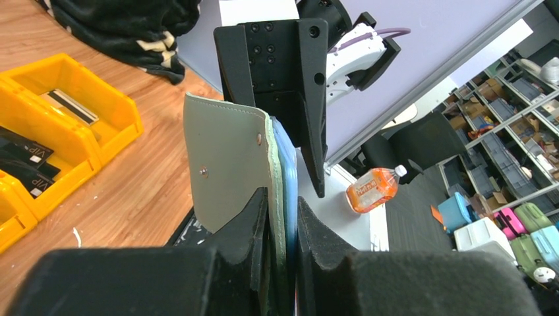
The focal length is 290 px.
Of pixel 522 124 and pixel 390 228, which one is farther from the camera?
pixel 522 124

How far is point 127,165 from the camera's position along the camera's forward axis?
52.9 centimetres

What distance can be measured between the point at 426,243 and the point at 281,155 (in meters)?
3.365

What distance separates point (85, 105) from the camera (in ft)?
1.746

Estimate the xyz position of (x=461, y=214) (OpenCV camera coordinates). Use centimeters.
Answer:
(219.2, 66.8, 348.7)

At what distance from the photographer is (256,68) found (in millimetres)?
209

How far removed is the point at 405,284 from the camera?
0.104 feet

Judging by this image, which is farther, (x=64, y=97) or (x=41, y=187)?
(x=64, y=97)

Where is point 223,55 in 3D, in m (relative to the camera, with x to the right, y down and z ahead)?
(-0.040, -0.070, 0.188)

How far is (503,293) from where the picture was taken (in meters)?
0.031

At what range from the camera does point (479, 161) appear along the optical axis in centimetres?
450.9

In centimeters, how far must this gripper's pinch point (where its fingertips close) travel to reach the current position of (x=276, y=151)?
3.7

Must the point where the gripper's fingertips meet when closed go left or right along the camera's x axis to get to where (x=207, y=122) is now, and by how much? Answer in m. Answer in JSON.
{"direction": "left", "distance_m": 0.046}

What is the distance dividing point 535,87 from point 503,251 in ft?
10.250

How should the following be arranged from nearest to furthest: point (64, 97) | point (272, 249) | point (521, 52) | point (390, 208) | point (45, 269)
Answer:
point (45, 269) < point (272, 249) < point (64, 97) < point (390, 208) < point (521, 52)

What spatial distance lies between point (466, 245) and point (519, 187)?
133.7cm

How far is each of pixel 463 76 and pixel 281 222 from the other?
4.052m

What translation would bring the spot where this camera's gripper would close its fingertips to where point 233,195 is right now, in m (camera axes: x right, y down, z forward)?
(-0.031, 0.003, 0.026)

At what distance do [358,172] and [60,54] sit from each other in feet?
8.017

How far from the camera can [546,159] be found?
3.729m

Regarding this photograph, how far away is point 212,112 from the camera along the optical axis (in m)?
0.168

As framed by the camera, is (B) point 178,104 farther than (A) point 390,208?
No

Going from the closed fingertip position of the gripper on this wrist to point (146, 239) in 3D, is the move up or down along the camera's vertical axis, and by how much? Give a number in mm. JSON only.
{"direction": "down", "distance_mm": 113}

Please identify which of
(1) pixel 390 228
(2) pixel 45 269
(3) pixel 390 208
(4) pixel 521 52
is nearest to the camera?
(2) pixel 45 269

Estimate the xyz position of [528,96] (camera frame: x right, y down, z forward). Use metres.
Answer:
(3.866, -1.024, 4.455)

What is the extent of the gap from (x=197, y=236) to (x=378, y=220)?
680 mm

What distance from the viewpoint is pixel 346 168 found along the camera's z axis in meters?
2.748
